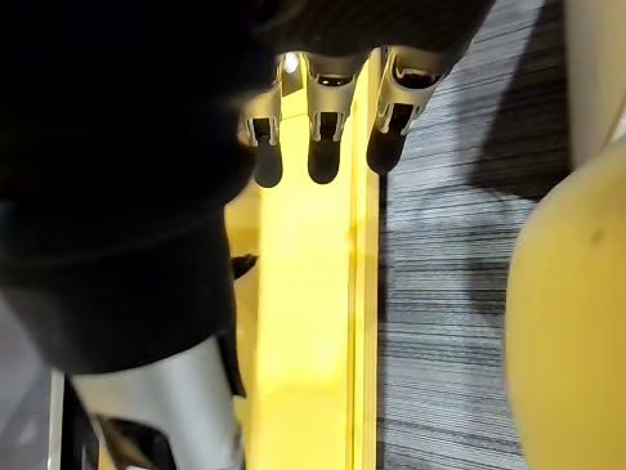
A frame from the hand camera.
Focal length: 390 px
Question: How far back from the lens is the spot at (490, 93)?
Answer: 584 mm.

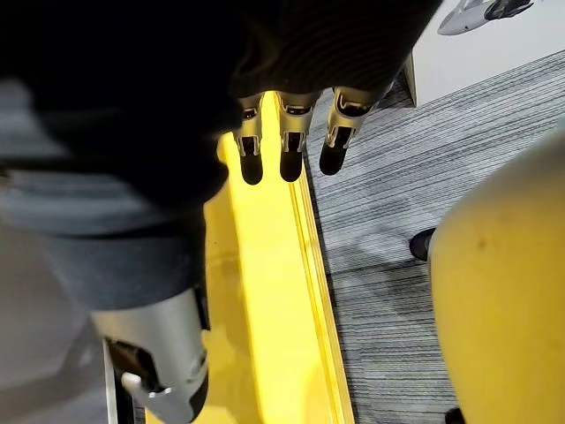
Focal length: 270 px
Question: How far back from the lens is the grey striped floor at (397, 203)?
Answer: 585 mm.

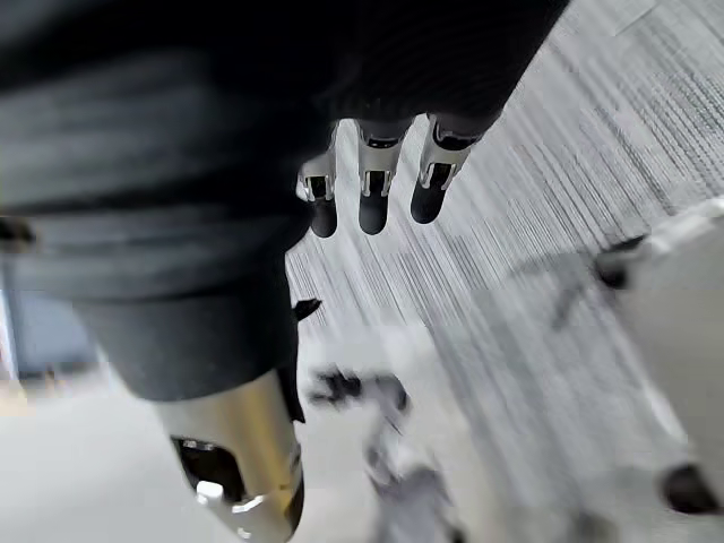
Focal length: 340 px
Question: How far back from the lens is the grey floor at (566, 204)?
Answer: 504 mm.

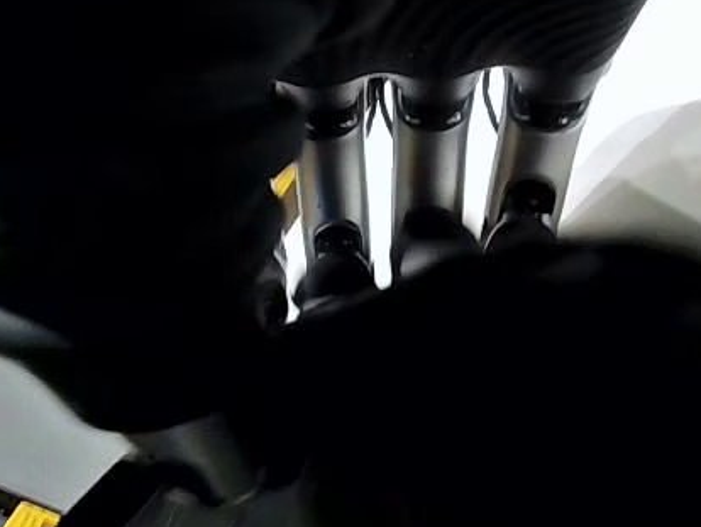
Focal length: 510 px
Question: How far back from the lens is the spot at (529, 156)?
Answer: 108 mm.

